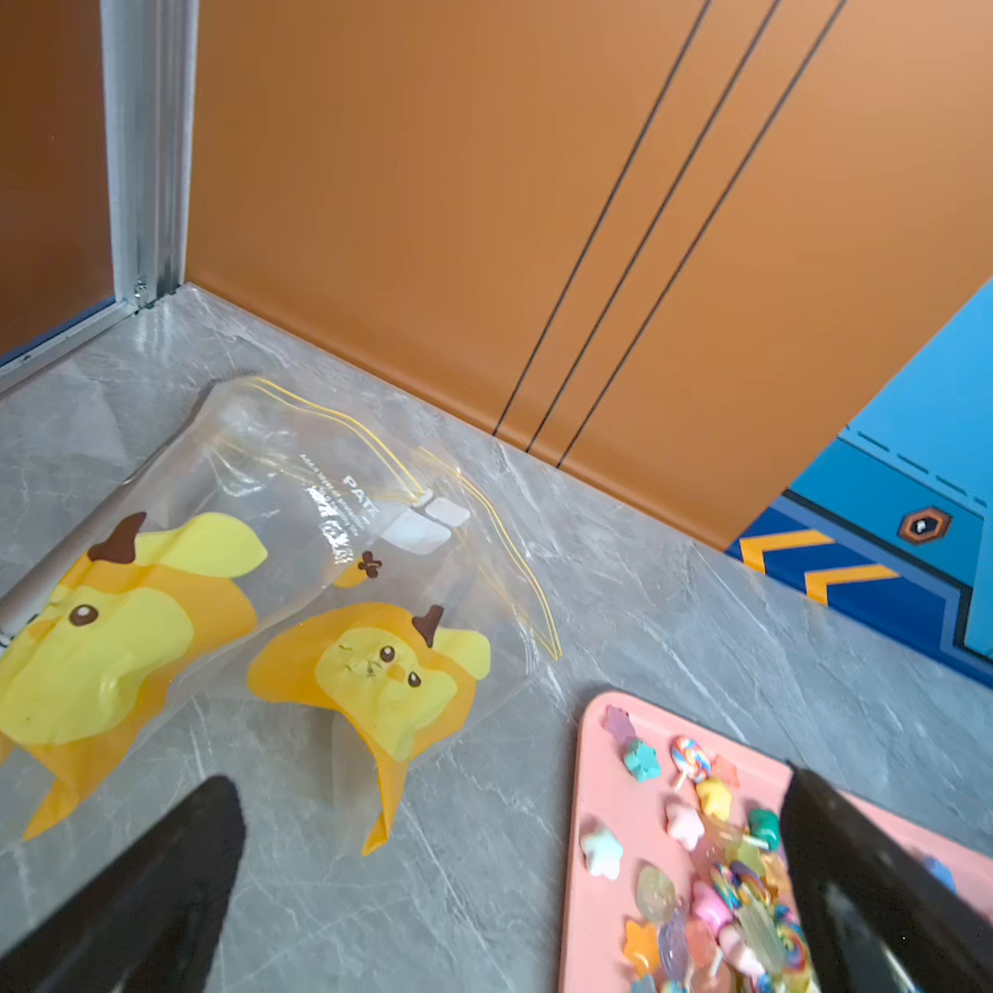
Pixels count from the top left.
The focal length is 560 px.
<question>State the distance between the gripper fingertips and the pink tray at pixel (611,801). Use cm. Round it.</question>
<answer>Close to 27 cm.</answer>
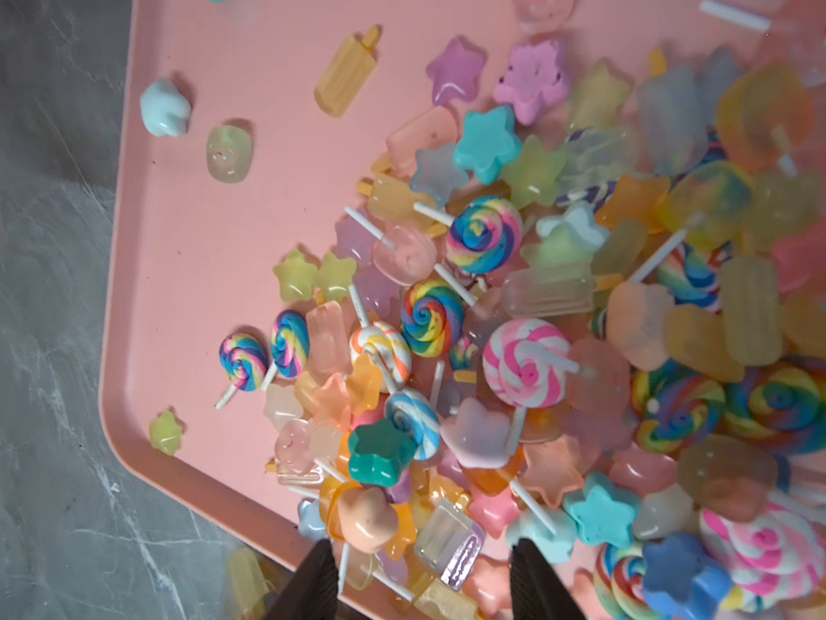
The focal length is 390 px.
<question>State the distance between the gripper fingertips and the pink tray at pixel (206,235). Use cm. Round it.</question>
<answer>Close to 18 cm.</answer>
